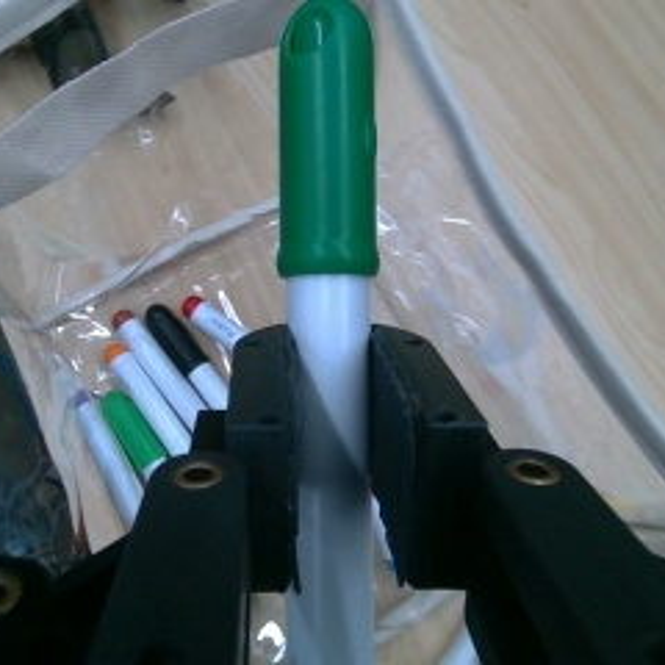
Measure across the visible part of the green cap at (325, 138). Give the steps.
True size ≈ 1.7 cm
Endpoints: (281, 138), (375, 138)
Apparent size = 375 − 281 = 94 px
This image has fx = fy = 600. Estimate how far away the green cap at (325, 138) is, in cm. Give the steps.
Depth = focal length × true size / apparent size = 600 × 1.7 / 94 = 10.9 cm
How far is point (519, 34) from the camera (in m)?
0.43
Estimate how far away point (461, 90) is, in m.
0.41
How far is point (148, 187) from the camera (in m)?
0.38
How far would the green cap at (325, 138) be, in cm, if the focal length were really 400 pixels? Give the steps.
Depth = focal length × true size / apparent size = 400 × 1.7 / 94 = 7.2 cm
